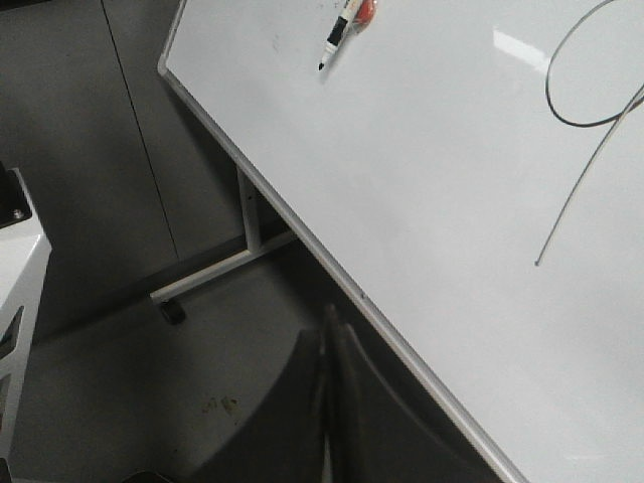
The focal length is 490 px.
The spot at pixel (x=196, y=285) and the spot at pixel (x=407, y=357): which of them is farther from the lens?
spot at pixel (x=196, y=285)

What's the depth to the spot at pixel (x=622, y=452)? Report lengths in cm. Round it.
35

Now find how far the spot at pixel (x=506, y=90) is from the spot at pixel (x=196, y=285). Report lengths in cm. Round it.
106

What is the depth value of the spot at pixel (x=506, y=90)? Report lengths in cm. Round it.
41

